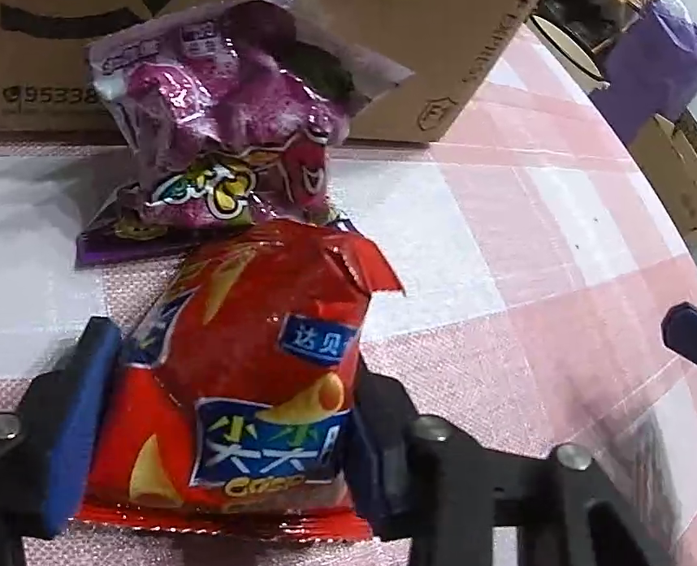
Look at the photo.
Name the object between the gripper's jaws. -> A red snack bag.
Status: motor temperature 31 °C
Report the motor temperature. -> The motor temperature is 31 °C.
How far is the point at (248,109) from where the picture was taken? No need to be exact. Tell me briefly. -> Close to 12 centimetres.
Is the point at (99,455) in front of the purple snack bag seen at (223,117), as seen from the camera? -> yep
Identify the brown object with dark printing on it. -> It is a cardboard box.
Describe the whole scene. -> A gripper with dark jaws is positioned around a red snack bag on a table with a pink and white checked cloth. Behind it are purple snack packaging and a cardboard box. More items are partly visible beyond the table's edge at the upper right.
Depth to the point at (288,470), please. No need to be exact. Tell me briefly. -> Depth: 10 centimetres.
